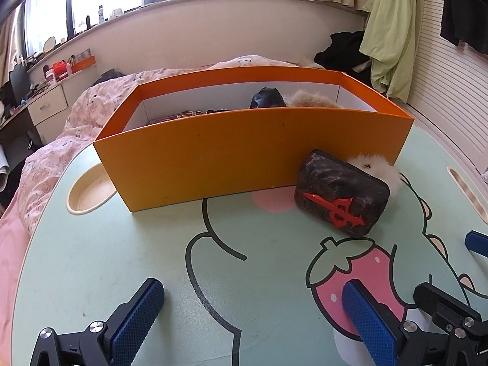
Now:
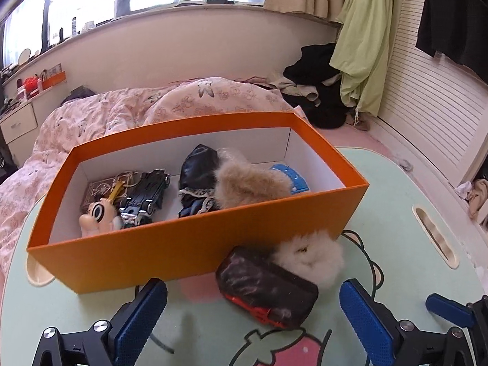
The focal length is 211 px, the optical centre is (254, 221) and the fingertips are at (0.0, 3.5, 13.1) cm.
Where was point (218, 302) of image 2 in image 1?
[292, 211]
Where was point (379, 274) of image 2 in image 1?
[427, 208]
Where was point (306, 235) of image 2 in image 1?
[368, 155]
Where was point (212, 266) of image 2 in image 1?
[286, 177]
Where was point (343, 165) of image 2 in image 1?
[390, 106]
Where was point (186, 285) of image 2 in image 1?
[258, 197]
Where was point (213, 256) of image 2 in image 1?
[290, 164]
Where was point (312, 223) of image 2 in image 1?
[372, 147]
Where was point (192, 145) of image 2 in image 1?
[255, 89]
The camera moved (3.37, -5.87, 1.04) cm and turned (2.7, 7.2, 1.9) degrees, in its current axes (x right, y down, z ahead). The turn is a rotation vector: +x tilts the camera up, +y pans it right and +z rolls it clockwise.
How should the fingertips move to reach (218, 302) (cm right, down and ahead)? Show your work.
Same point in image 1: (292, 211)
Lens distortion: small
Corrected for the turn = (292, 211) rotated by (-2.7, -7.2, -1.9) degrees = (265, 220)
Shift in y = 220 - 302 = -82 px
Pixels from centre = 220 - 221 = -1 px
Depth = (focal length × move down - pixels from centre × move ahead) / shift = (211 × (-5.87) - (-1) × 1.04) / (-82) = (-1238.57 - (-1.04)) / (-82) = -1237.53 / (-82) = 15.1 cm
Right of the camera ≈ -2.7 cm
Down from the camera ≈ 6.1 cm
From the fingertips = (right, down, depth) - fingertips = (-2.7, 6.1, 15.1) - (0.0, 3.5, 13.1) = (-2.7, 2.6, 2.0) cm
Is that point where the fingertips would close? no
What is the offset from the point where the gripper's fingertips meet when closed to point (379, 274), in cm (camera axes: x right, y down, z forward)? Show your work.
Same point in image 1: (427, 208)
Lens distortion: too large to triangulate
Estimated depth ≈ 16.6 cm
Right of the camera ≈ 11.5 cm
Down from the camera ≈ 4.8 cm
From the fingertips = (right, down, depth) - fingertips = (11.5, 4.8, 16.6) - (0.0, 3.5, 13.1) = (11.5, 1.3, 3.5) cm
Is that point where the fingertips would close? no
